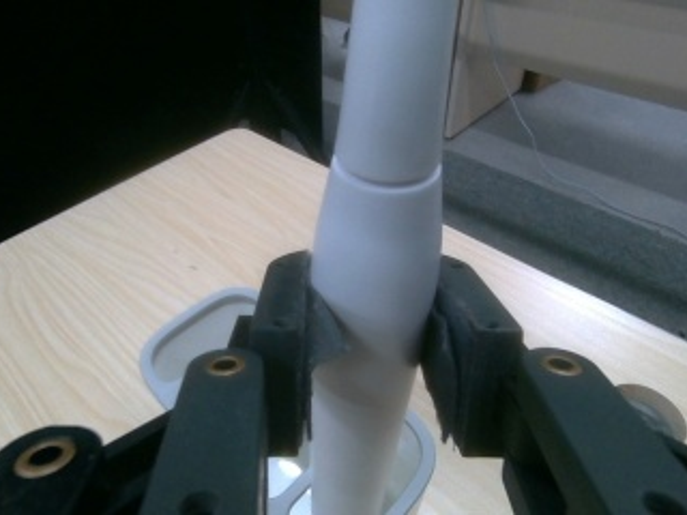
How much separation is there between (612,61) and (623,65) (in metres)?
0.031

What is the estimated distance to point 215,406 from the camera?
0.197 ft

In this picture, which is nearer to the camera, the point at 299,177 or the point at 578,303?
the point at 578,303

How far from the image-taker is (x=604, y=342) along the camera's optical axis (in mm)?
378

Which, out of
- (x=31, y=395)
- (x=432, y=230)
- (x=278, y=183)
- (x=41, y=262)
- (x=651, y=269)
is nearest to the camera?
(x=432, y=230)

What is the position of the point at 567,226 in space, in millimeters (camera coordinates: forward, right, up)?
(1473, 692, 96)

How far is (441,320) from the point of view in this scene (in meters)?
0.088

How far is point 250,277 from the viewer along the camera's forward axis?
431 mm

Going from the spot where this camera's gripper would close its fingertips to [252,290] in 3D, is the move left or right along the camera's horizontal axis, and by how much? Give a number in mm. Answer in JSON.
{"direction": "left", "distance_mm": 56}

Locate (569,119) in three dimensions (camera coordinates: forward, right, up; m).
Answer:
(1.908, 0.905, 0.555)

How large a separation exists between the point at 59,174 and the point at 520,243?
4.137 ft

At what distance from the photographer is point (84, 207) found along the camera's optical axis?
20.04 inches

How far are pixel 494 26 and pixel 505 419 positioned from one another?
5.474 ft

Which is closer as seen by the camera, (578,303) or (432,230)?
(432,230)

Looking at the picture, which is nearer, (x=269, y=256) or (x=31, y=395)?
(x=31, y=395)

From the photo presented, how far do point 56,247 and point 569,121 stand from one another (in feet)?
6.379

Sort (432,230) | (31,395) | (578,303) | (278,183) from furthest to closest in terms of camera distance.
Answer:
(278,183) → (578,303) → (31,395) → (432,230)

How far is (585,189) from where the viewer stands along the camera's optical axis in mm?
1593

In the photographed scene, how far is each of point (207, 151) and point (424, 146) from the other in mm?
558

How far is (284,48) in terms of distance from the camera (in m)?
1.374

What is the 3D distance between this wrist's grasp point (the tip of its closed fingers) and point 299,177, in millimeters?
446

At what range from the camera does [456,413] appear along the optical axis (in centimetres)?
8.0

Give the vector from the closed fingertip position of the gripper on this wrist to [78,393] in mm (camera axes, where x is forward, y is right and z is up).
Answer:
(231, -206, -96)

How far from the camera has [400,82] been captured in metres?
0.068

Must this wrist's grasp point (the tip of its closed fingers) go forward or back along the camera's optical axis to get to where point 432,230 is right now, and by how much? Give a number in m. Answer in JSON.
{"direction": "back", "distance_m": 0.030}

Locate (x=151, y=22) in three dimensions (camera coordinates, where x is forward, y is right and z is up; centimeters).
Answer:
(106.9, -45.2, 55.3)

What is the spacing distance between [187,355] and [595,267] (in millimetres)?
1369
